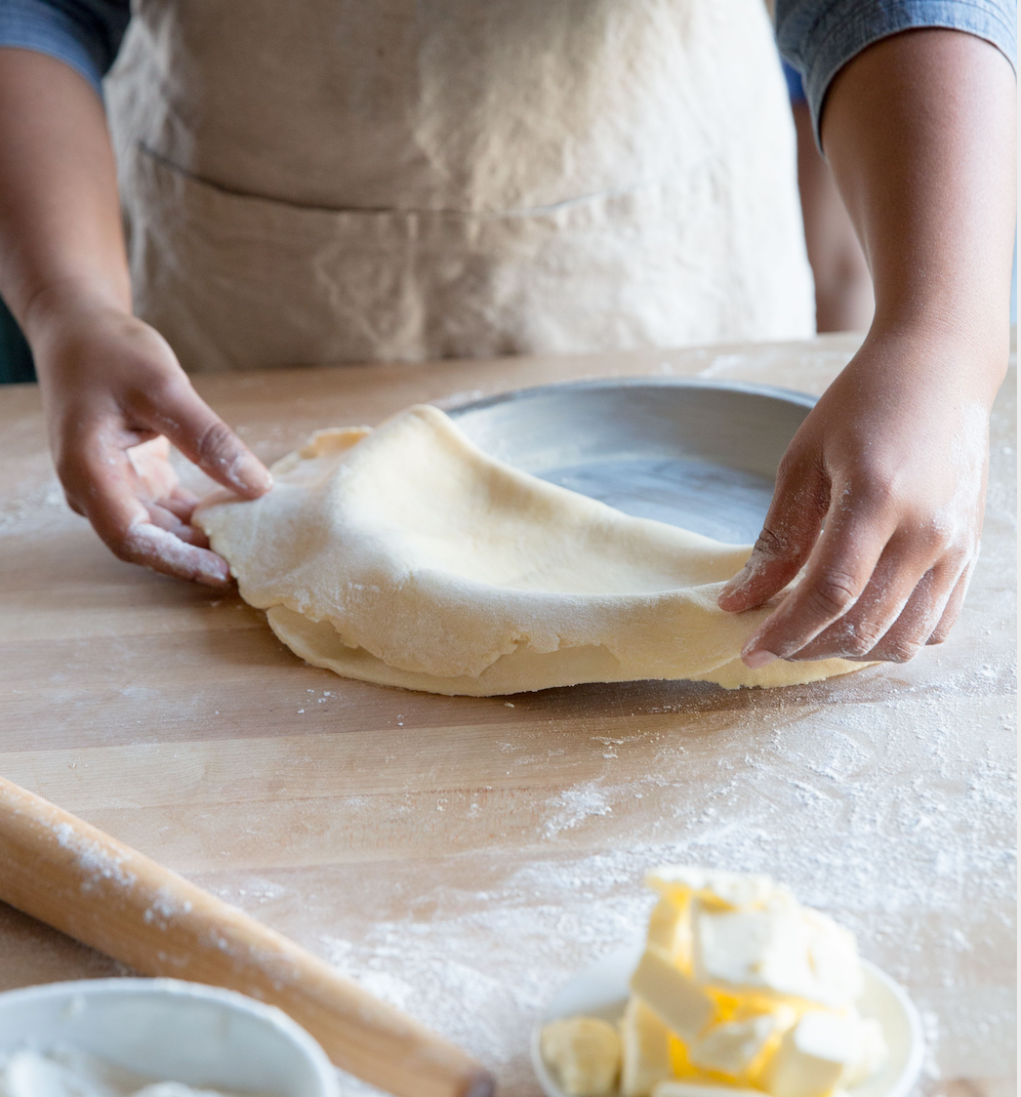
How far does the floured dough near (479, 575) extend at its longest?
Answer: Somewhere around 28.3cm.
What depth would a depth sensor at the camera report for the floured dough near (479, 575)?
Answer: The camera is 68.6cm from the floured dough near (479, 575).
the depth at the pat of butter near (775, 954)?
Answer: Somewhere near 45.3cm.
Work out how far the metal pie pan near (648, 444) is from the camera's viewpoint.
Answer: Looks like 80.8cm.
Longest side of the pat of butter near (775, 954) — how long?
Answer: I'd say 4.7cm.
